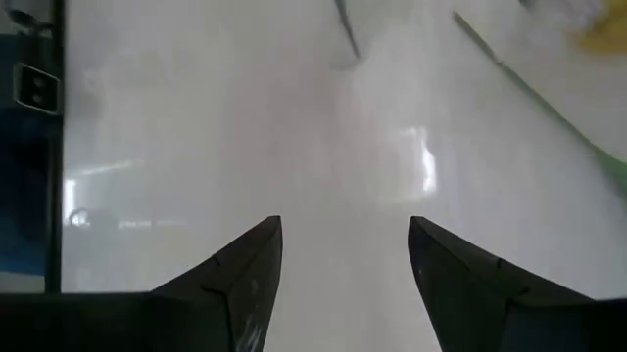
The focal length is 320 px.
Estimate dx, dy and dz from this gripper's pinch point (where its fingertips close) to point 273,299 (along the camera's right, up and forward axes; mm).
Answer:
(-23, -17, -18)

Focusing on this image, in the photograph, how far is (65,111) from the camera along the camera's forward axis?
36.4cm

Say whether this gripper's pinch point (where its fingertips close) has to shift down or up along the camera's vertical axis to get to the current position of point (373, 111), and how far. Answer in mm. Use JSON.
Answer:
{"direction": "up", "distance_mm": 85}

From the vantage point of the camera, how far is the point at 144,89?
36.0 centimetres

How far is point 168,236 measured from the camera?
0.34 m

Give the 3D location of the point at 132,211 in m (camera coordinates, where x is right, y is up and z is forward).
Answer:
(-0.203, -0.038, 0.346)

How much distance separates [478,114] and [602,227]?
0.15 metres

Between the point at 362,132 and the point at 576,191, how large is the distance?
0.20 metres

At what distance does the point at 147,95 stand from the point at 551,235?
0.44 m

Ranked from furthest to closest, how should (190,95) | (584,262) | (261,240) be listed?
(190,95) → (584,262) → (261,240)

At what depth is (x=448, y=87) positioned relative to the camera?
0.32 m

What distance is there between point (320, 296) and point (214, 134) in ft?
0.67

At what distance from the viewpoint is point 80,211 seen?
353 millimetres

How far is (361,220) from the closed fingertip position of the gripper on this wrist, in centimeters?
20.8

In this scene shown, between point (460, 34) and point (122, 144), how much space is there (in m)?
0.39

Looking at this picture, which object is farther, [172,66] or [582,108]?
[172,66]

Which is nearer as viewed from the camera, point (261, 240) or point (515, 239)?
point (261, 240)

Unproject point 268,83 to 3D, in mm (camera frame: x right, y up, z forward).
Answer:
(-51, 102, 341)

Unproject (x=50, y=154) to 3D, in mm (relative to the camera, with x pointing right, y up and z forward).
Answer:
(-307, 27, 359)

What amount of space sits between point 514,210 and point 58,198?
488mm

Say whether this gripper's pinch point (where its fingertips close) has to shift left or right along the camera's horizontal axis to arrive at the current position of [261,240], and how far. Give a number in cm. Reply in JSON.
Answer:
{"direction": "left", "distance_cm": 2.5}

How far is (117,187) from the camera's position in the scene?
0.35 m

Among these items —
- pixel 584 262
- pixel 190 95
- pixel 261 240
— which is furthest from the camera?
pixel 190 95

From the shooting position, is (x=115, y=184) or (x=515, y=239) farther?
(x=115, y=184)

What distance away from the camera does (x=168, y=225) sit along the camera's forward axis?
339 millimetres

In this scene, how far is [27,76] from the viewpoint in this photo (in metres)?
0.32

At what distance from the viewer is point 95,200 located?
0.35 m
